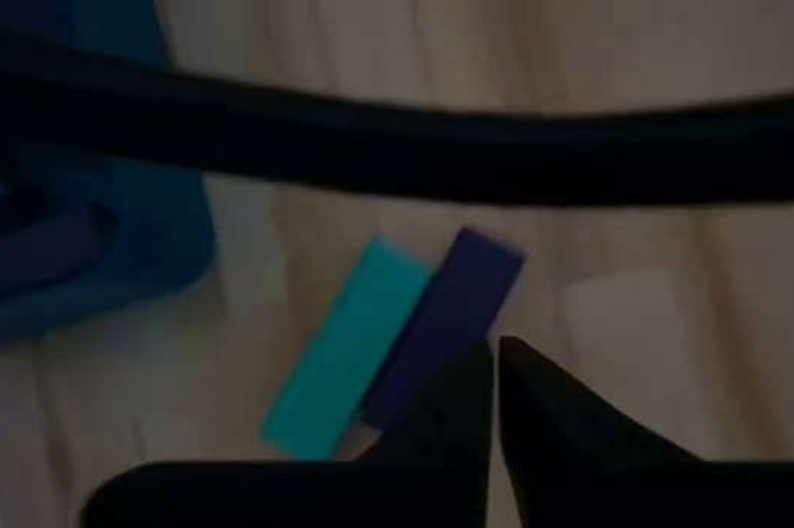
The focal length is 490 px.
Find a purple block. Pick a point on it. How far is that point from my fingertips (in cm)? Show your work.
Where the fingertips would meet: pixel (493, 363), depth ~ 11.0 cm
Purple block: pixel (11, 263), depth ~ 11.6 cm
Forward = object depth - fingertip depth = 11.6 - 11.0 = 0.6 cm
Right of the fingertips ~ -11.4 cm
Down from the fingertips ~ -2.2 cm
Total distance = sqrt(forward**2 + right**2 + down**2) = sqrt(0.6**2 + (-11.4)**2 + (-2.2)**2) = 11.6 cm
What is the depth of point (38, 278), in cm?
11.5
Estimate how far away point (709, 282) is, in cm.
18.3
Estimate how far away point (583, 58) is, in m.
0.192
